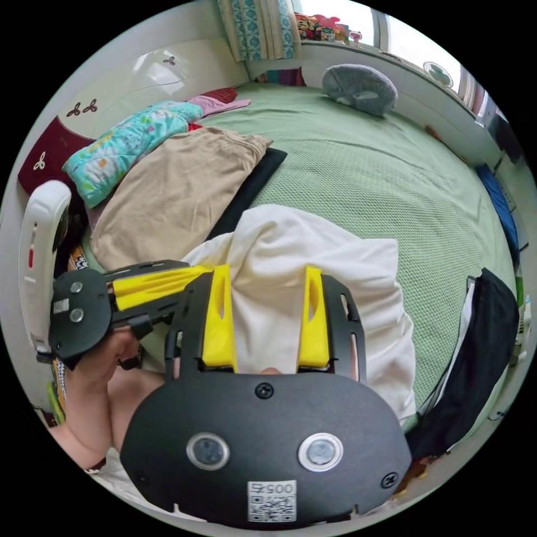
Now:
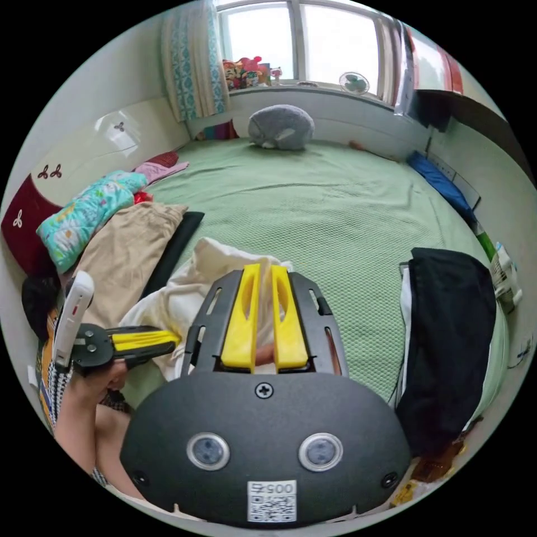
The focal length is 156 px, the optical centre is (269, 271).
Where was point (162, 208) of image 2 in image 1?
[237, 136]
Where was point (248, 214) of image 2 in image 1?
[339, 169]
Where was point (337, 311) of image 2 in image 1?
[417, 306]
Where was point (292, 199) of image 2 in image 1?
[383, 167]
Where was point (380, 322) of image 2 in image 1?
[445, 327]
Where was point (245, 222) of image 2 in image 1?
[337, 177]
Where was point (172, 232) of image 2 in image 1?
[253, 166]
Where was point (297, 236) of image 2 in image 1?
[393, 211]
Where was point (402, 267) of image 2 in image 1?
[469, 281]
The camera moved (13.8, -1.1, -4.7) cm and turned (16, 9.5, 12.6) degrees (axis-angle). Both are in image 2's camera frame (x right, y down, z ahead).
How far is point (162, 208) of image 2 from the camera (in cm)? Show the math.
In image 1: (237, 136)
Lens distortion: too large to triangulate
Estimated depth ≈ 37.6 cm
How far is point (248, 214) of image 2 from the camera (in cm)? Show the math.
In image 1: (339, 169)
Lens distortion: too large to triangulate
Estimated depth ≈ 47.6 cm
